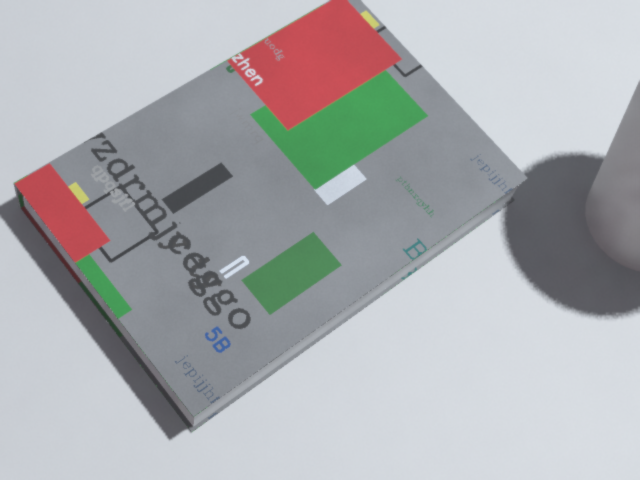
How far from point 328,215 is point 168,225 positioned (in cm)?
7.4

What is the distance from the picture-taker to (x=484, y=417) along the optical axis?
519mm

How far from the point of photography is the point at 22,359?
19.76 inches

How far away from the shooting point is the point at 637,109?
1.591 feet

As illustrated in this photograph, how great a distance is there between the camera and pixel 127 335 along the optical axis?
50.5cm

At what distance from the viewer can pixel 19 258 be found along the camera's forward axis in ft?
1.715

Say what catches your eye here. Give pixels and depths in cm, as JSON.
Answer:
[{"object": "book", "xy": [267, 203], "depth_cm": 52.6}]

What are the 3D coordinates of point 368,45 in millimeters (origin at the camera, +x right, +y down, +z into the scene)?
(24, -98, 573)

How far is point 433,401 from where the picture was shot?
0.519 metres

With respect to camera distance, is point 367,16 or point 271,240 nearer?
point 271,240

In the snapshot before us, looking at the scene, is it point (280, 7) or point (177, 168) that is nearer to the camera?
point (177, 168)

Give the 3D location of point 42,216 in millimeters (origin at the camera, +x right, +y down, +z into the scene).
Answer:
(-124, -11, 508)

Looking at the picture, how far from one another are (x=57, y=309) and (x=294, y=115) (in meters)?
0.145

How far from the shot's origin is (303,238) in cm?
52.0

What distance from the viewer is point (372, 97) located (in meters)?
0.559

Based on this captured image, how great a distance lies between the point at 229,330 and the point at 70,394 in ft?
0.248

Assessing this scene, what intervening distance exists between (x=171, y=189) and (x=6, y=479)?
146 mm

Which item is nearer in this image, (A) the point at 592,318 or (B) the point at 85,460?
(B) the point at 85,460
